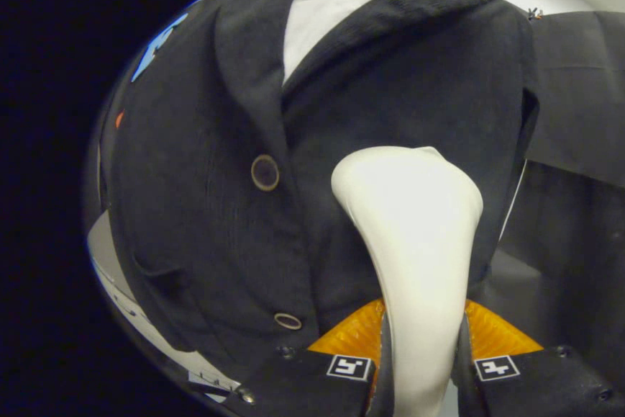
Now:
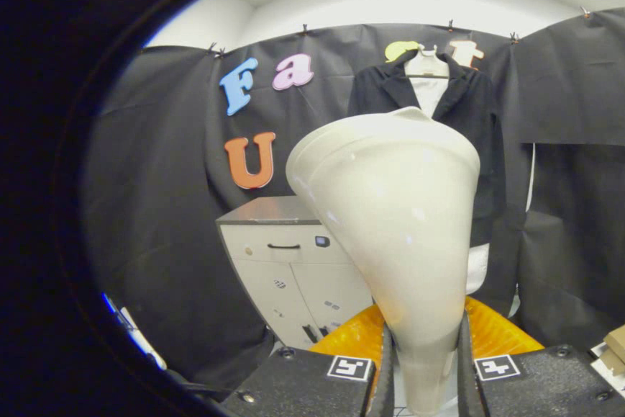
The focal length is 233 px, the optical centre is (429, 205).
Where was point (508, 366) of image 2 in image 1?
on the gripper
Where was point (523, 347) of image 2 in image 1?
on the gripper
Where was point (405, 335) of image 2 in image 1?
moved
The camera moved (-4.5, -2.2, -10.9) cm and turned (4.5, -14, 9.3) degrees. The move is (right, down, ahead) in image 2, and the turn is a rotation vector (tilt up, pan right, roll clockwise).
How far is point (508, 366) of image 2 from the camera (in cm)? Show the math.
Match in image 1: it moves with the camera, so can't triangulate
Estimated depth ≈ 5.8 cm
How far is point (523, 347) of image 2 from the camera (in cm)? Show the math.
Match in image 1: it moves with the camera, so can't triangulate
Estimated depth ≈ 7.5 cm
